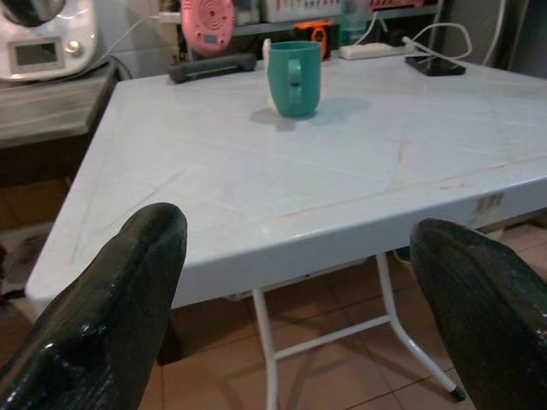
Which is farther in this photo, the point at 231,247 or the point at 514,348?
the point at 231,247

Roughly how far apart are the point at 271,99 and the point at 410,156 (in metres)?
0.214

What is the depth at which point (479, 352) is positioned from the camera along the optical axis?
0.071 metres

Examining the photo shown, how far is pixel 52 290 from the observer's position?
0.766 ft

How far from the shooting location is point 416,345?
0.862 metres

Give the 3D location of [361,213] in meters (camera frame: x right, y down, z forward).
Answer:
(0.070, 0.006, 0.285)

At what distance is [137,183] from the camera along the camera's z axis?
0.363 meters

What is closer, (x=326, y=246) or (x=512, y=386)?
(x=512, y=386)

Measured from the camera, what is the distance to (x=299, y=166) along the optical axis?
36.7 centimetres

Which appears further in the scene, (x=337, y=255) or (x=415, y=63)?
(x=415, y=63)

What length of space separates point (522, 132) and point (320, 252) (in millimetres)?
312

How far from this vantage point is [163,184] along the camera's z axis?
0.356 meters

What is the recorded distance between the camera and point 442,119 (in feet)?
1.497

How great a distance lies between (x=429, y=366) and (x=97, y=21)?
1.185 meters

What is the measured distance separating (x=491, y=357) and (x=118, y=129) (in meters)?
0.554

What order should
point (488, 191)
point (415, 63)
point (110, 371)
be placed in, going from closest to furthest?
1. point (110, 371)
2. point (488, 191)
3. point (415, 63)

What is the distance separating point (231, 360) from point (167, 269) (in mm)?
957

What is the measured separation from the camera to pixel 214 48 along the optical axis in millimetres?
802

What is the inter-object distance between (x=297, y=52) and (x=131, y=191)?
0.841 feet

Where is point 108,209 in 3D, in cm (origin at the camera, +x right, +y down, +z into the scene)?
(-15.5, 0.3, 32.1)

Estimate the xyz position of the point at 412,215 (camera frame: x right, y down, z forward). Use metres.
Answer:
(0.113, 0.008, 0.288)

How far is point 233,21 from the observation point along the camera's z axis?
31.98 inches

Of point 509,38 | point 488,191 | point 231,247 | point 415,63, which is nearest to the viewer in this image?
point 231,247
